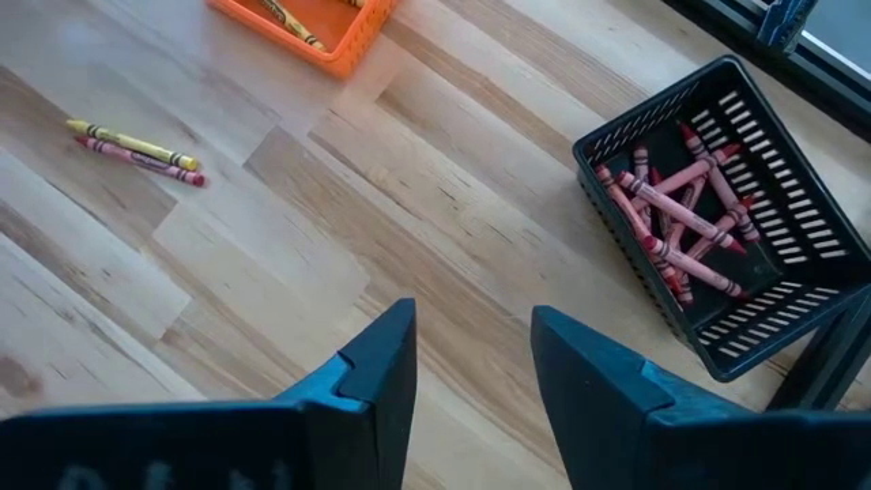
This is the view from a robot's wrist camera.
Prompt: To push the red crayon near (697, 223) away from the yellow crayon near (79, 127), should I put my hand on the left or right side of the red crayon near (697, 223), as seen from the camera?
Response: left

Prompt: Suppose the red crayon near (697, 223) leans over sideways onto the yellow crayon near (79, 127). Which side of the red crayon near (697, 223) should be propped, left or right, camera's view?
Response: left

